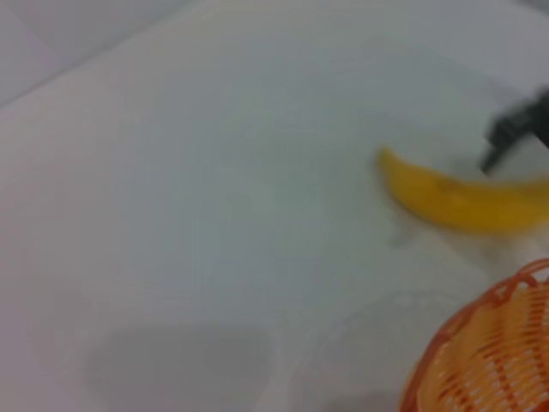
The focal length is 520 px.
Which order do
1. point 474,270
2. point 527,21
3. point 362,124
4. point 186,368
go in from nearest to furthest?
point 186,368, point 474,270, point 362,124, point 527,21

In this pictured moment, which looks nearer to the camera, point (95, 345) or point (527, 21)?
point (95, 345)

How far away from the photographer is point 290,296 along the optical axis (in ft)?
1.19

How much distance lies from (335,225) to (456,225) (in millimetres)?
100

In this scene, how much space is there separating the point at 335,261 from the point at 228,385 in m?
0.13

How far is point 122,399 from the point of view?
0.976ft

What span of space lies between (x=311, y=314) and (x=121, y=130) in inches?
9.08

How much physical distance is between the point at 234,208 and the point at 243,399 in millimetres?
152

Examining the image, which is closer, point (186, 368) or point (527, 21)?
point (186, 368)

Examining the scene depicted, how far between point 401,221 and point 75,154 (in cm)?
27.0

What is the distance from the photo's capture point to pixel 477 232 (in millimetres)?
432

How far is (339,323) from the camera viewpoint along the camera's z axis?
1.164ft

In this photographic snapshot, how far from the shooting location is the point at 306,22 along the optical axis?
0.63 meters

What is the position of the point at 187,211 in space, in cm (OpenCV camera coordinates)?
(-6.2, 0.2, 40.0)

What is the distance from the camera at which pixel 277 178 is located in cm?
44.0

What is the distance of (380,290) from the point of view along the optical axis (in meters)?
0.38

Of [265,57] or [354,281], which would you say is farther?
[265,57]

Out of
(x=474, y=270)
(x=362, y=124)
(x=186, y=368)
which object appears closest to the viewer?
(x=186, y=368)

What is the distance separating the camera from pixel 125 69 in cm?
51.2

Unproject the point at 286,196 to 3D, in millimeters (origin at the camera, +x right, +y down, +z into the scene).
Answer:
(14, -10, 428)

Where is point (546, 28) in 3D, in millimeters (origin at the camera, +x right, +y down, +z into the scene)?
(382, -247, 723)

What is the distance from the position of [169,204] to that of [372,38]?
1.197 feet

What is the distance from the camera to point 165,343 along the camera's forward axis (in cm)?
32.4
